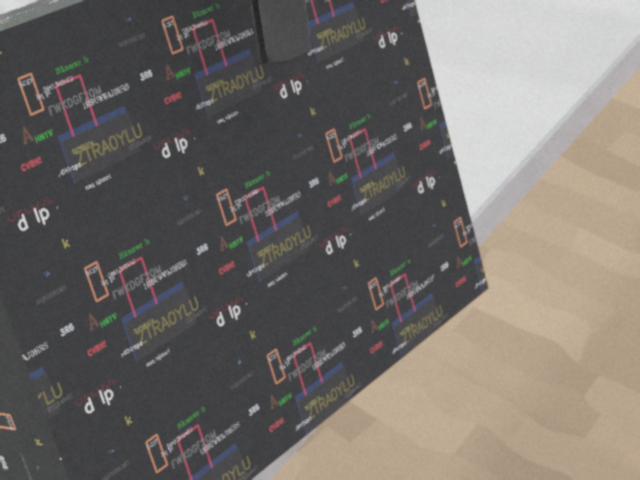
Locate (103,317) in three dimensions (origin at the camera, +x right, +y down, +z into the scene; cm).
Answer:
(-6.5, 2.3, 39.4)

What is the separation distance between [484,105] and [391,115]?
0.20 metres

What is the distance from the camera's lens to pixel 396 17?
0.50m

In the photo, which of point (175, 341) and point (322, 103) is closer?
point (175, 341)

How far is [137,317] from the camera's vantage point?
404 millimetres

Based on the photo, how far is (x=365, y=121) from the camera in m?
0.49

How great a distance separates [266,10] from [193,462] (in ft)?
0.47

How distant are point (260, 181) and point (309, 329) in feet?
0.19

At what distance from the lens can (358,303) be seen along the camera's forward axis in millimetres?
483

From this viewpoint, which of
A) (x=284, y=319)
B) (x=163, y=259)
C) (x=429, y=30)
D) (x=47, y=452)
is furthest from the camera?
(x=429, y=30)

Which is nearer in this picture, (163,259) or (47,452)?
(47,452)

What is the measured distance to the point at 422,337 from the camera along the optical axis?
1.678 feet

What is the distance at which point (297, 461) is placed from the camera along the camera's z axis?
129.9 centimetres

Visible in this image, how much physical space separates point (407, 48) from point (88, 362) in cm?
19.0

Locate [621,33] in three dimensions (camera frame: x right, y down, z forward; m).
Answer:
(0.169, -0.116, 0.735)

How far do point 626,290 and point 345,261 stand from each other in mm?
1042

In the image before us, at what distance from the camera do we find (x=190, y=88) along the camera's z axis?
1.383 feet

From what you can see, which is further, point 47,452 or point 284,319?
point 284,319

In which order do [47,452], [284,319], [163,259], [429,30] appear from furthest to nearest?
[429,30] → [284,319] → [163,259] → [47,452]

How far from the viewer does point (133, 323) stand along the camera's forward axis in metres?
0.40

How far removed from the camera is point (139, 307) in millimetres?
405

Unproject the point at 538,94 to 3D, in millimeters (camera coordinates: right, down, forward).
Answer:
(116, -77, 697)

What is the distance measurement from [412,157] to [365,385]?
9.1 centimetres
